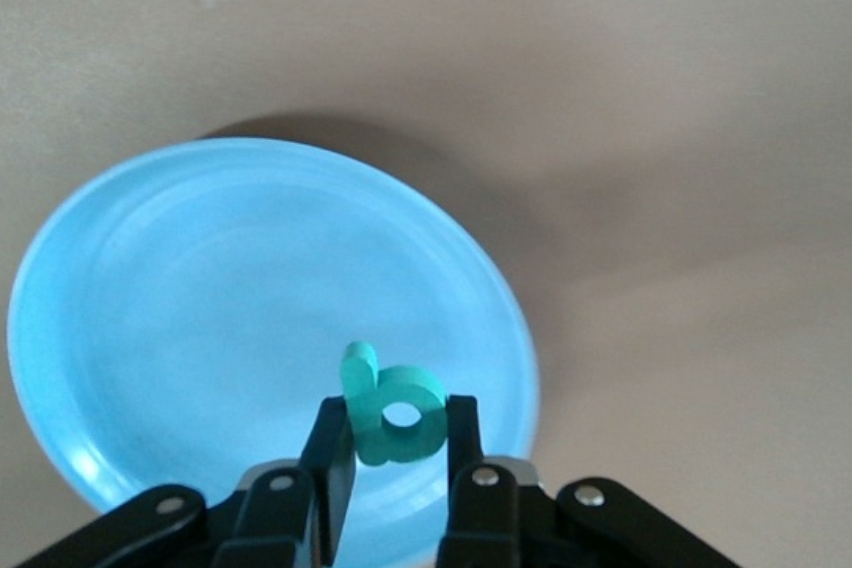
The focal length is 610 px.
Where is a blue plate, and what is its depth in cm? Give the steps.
Position in the image: (193, 295)
Opposite edges: (10, 351), (502, 277)
Size in the image = √((502 - 10)² + (351 - 277)²) = 498 px
True size ≈ 18.2 cm
Depth = focal length · true size / size in the image = 610 · 18.2 / 498 = 22.3 cm
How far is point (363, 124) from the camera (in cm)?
21.4
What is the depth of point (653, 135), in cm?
21.1
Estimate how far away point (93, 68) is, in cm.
21.2
